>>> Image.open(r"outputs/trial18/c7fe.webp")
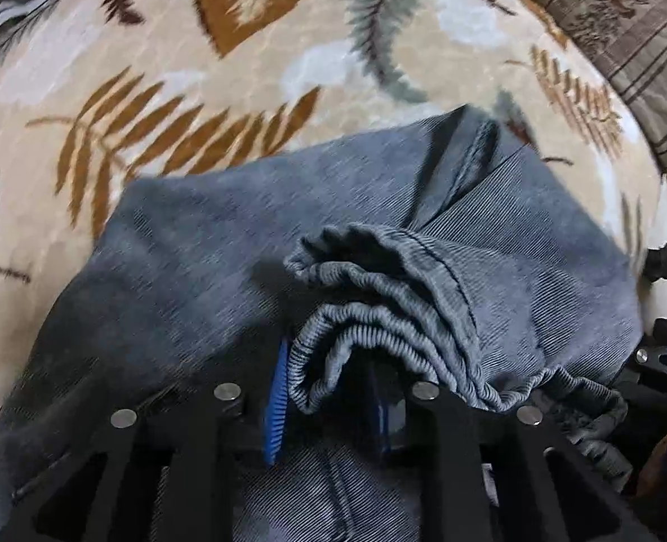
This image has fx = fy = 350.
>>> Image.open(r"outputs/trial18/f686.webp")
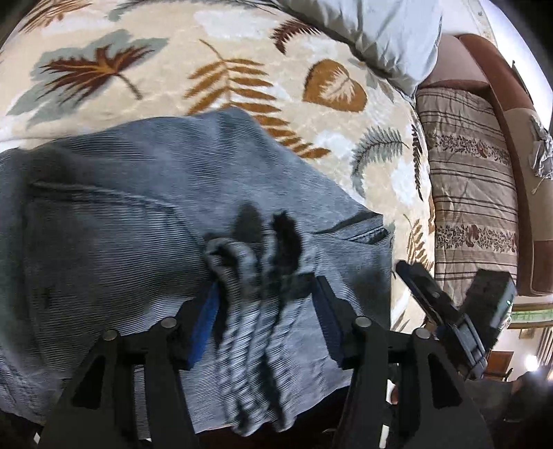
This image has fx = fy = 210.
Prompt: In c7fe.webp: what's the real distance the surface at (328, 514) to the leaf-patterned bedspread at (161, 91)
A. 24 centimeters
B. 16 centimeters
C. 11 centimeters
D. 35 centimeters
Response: A. 24 centimeters

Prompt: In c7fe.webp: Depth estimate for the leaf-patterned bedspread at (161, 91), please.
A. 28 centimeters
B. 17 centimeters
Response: B. 17 centimeters

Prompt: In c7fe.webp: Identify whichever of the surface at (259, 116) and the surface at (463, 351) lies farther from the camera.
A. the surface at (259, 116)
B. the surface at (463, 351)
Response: A. the surface at (259, 116)

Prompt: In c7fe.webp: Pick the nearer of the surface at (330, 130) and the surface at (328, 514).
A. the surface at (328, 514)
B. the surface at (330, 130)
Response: A. the surface at (328, 514)

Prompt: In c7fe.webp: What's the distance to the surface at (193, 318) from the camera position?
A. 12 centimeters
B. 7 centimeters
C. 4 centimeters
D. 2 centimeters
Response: A. 12 centimeters

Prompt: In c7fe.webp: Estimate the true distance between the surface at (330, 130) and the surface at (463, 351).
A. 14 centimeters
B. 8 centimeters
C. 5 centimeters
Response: A. 14 centimeters

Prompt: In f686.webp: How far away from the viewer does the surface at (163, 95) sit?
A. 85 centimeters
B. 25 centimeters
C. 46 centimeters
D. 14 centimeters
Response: D. 14 centimeters

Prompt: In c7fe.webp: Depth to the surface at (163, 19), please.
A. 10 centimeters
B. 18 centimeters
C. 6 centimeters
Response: B. 18 centimeters

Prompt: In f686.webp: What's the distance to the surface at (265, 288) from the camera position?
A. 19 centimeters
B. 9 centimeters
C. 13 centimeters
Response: C. 13 centimeters

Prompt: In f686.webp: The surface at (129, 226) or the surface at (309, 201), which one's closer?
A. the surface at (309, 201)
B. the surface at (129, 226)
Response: B. the surface at (129, 226)

